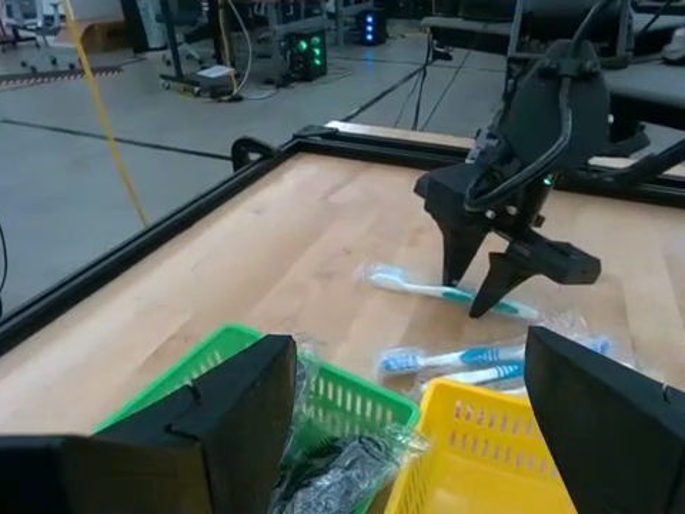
(1) on the wrist cam picture how far up or down is the green tray at (351, 406) from where the fingers aim
Solution: 12.6 centimetres down in the wrist view.
(2) on the wrist cam picture how far up or down is the yellow tray at (484, 473) from where the fingers aim
Solution: 16.9 centimetres down in the wrist view.
(3) How far ahead of the fingertips is the green tray at (351, 406), measured along the gripper's pointing direction?
Solution: 14.1 centimetres in the pointing direction.
(4) Lateral offset direction of the yellow tray at (484, 473) relative to the TCP: left or right?
Solution: I'm going with right.
(5) How far does the arm still need to advance before the fingertips are even with the yellow tray at (484, 473)?
Solution: About 13.0 centimetres along the axis.
(6) What's the sideways correction so the jaws line up with the green tray at (351, 406)?
Solution: About 2.0 centimetres left, I think.
